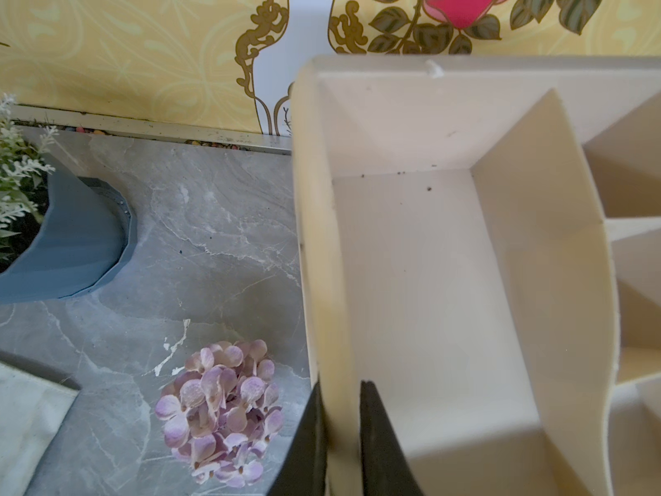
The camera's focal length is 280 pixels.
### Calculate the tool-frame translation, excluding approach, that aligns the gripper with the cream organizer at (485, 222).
8.3 cm to the right and 2.4 cm up, then it's aligned.

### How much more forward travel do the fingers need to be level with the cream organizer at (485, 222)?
8.5 cm along the approach axis.

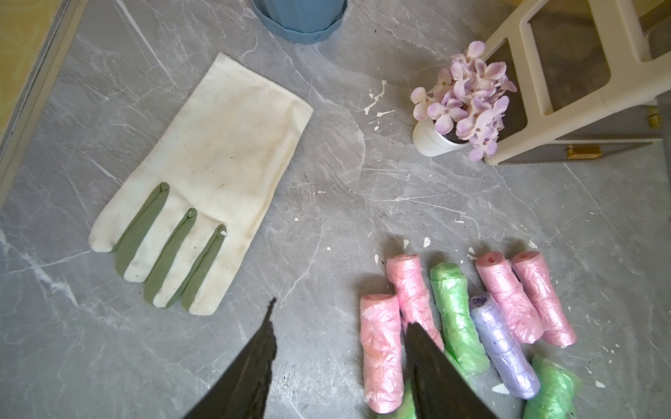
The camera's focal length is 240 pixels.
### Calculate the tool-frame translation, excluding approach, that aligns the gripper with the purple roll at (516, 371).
20.1 cm to the right and 19.0 cm down, then it's aligned.

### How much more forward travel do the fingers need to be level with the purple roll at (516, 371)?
9.3 cm along the approach axis.

